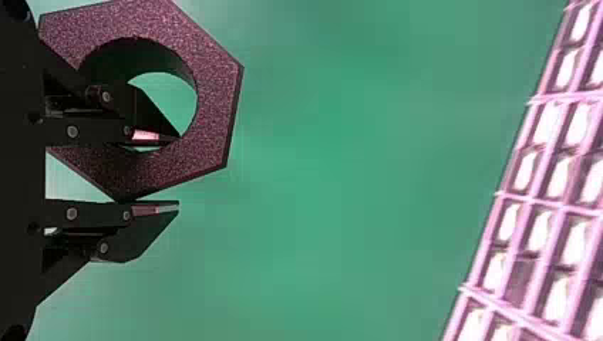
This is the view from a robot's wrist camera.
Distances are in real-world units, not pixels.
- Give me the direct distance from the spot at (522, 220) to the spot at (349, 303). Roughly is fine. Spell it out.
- twenty-nine centimetres
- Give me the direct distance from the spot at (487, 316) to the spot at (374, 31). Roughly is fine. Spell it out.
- forty-five centimetres
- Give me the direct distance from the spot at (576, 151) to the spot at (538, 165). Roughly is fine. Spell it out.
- five centimetres
